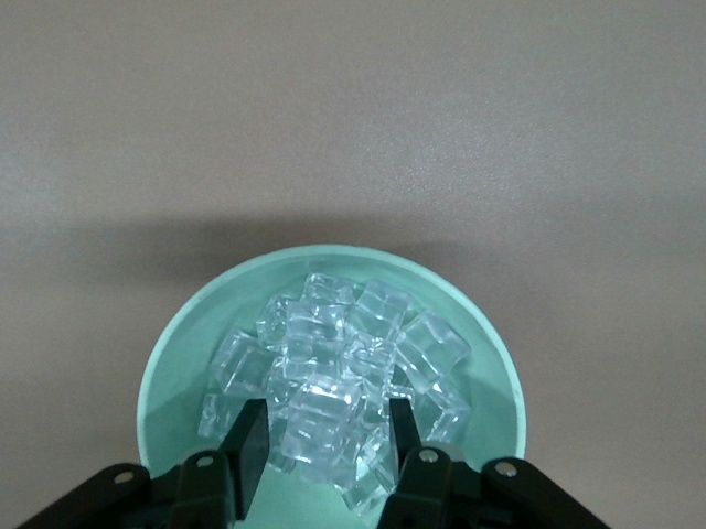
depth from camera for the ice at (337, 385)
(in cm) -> 17 centimetres
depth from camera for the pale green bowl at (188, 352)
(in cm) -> 16 centimetres
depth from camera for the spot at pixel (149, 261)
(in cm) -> 19 centimetres
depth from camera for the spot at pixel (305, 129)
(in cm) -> 18 centimetres
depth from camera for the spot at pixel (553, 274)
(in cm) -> 19 centimetres
